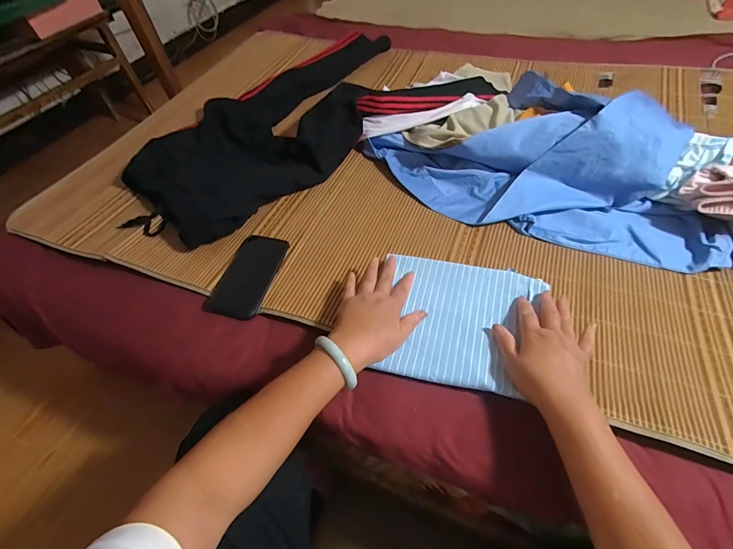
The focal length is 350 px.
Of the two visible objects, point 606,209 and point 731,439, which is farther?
point 606,209

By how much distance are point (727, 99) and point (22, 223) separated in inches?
61.77

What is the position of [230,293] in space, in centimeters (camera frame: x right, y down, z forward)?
(-21.6, 3.0, 55.7)

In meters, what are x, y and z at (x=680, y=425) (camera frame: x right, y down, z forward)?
(0.367, 0.177, 0.410)

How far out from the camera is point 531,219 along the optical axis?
0.618 m

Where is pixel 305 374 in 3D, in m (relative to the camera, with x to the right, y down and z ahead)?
(-0.070, 0.114, 0.399)

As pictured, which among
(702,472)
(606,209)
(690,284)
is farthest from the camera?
(606,209)

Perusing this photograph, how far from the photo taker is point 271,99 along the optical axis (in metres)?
0.930

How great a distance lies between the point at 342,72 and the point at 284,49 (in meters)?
0.232

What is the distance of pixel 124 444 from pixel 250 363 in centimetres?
69.5

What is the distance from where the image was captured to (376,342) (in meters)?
0.435

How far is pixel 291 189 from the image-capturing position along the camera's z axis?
69.5cm

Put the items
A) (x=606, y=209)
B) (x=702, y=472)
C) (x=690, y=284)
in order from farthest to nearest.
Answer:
(x=606, y=209), (x=690, y=284), (x=702, y=472)

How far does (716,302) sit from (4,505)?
1.482m

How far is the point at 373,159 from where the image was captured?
76.9 cm

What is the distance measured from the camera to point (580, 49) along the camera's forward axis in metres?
1.051

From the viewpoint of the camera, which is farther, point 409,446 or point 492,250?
point 492,250

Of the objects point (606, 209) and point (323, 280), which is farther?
point (606, 209)

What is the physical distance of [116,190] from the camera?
28.46 inches

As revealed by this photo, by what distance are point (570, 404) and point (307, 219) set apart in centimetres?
51.2

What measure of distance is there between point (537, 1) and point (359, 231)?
4.353 feet

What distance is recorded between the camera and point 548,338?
1.407ft

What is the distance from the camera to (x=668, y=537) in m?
0.287
